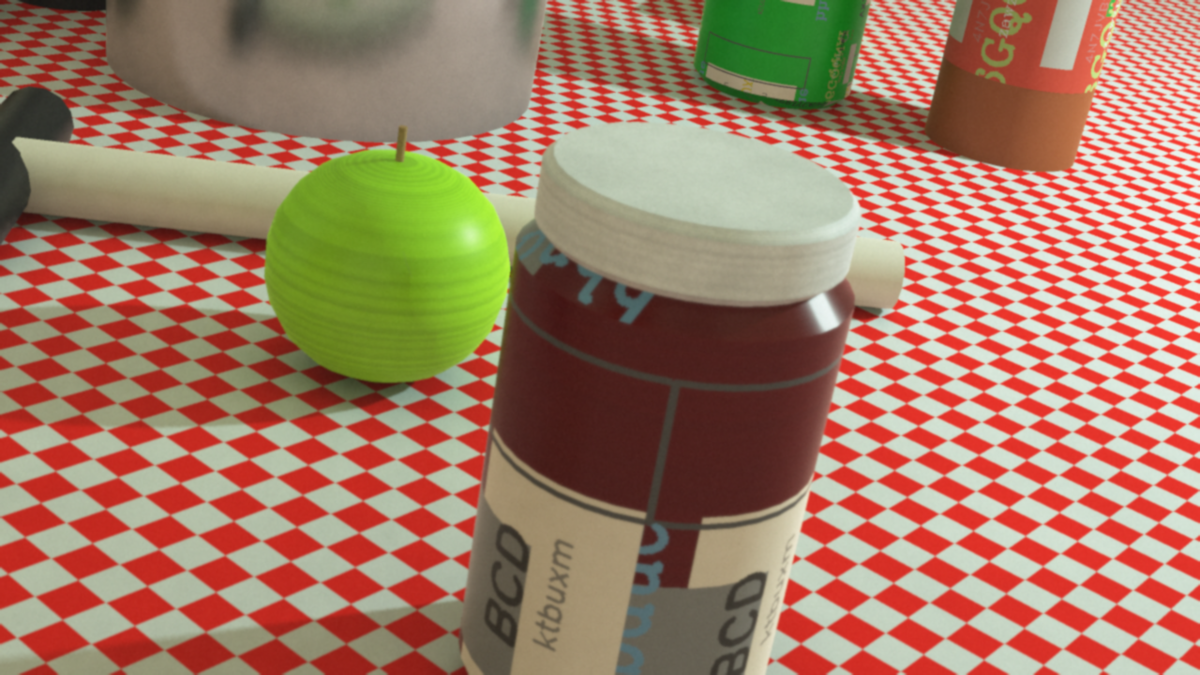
Q1. what's the real distance the spot at pixel (853, 275) to the jar at (657, 404)
A) 18.8 centimetres
B) 28.7 centimetres
A1. B) 28.7 centimetres

Q2. What is the true 3D distance from the spot at pixel (841, 263) to the spot at pixel (248, 152)?
A) 38.3 centimetres
B) 18.7 centimetres
A2. A) 38.3 centimetres

Q3. At what distance from the camera does the jar at (657, 404) appear?
A) 97.6 centimetres
B) 29.7 centimetres
C) 16.4 centimetres
D) 53.9 centimetres
A3. B) 29.7 centimetres

Q4. What's the distance from my viewpoint to the spot at pixel (248, 152)?
A) 29.6 centimetres
B) 63.5 centimetres
A4. B) 63.5 centimetres

Q5. What's the straight distance from the spot at pixel (503, 202) over to the spot at pixel (620, 643)?
A) 104.6 centimetres
B) 52.5 centimetres
C) 26.3 centimetres
D) 208.5 centimetres
A5. C) 26.3 centimetres

